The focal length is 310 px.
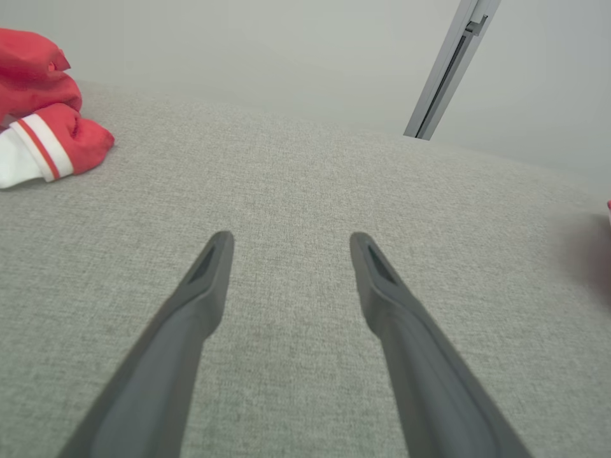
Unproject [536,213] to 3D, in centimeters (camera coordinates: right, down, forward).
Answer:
(20.9, -1.4, 28.0)

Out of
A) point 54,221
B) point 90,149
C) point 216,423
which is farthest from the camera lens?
point 90,149

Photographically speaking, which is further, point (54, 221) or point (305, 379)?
point (54, 221)

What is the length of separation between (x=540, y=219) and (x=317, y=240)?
0.702ft

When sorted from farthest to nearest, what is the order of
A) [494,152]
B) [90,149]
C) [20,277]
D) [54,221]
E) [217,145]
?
[494,152], [217,145], [90,149], [54,221], [20,277]

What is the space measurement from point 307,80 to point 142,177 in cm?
50.1

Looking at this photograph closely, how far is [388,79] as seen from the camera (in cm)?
61.8

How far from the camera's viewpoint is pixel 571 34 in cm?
55.3

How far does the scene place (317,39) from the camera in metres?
0.57

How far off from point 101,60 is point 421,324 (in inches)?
30.80

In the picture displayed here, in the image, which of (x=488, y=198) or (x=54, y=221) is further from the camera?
(x=488, y=198)

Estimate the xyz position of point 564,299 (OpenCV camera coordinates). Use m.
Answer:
(0.168, 0.046, 0.201)

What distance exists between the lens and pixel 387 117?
2.193 ft

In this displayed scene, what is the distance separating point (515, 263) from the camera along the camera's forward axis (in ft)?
0.71

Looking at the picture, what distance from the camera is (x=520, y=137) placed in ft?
2.25

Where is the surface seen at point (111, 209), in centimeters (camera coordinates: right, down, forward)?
(-11.6, -1.2, 18.6)

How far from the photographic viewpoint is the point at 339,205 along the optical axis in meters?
0.23

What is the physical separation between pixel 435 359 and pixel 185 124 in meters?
0.29

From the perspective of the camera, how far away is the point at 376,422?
0.432 feet

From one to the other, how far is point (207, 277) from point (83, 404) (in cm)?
8.6

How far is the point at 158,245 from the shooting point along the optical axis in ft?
0.57

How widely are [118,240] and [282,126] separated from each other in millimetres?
206
